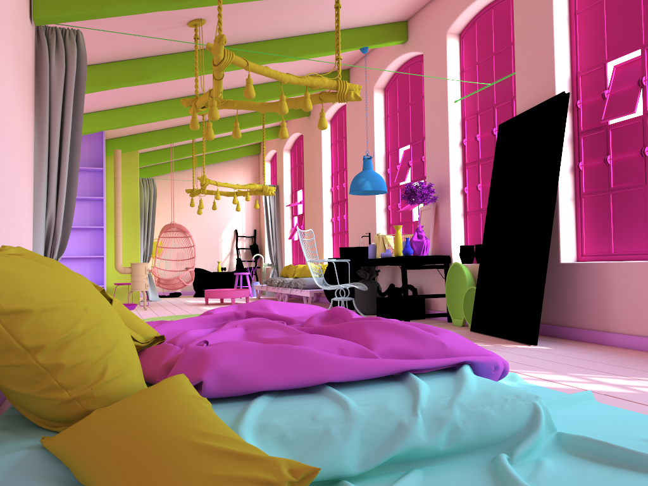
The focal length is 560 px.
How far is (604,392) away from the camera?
119 inches

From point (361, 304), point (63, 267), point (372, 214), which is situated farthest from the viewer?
point (372, 214)

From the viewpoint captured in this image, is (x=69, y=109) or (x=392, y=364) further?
(x=69, y=109)

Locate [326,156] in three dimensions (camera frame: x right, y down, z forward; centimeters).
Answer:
(4, -183, 1106)

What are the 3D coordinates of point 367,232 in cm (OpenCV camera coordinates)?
(71, -27, 909)

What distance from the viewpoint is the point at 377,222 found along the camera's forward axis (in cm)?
882

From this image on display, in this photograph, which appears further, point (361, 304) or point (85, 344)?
point (361, 304)

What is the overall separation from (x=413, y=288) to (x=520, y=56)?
316 centimetres

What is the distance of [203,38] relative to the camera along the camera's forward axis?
6.46 meters

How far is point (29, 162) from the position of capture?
4257mm

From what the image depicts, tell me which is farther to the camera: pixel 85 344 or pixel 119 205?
pixel 119 205

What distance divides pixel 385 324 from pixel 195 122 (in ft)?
12.8

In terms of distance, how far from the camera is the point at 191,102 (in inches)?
233

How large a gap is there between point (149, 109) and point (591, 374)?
23.7ft

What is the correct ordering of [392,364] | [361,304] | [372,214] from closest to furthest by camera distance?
[392,364] → [361,304] → [372,214]

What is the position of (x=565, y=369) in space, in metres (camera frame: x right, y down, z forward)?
(1.59, 0.79, 3.70)

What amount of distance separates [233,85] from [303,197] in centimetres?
428

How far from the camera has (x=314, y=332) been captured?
108 inches

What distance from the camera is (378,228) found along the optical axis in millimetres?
8827

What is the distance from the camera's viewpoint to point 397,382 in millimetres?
2323

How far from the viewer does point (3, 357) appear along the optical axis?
1.63 m

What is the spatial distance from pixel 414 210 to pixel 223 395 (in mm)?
14396

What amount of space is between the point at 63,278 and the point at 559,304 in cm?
459
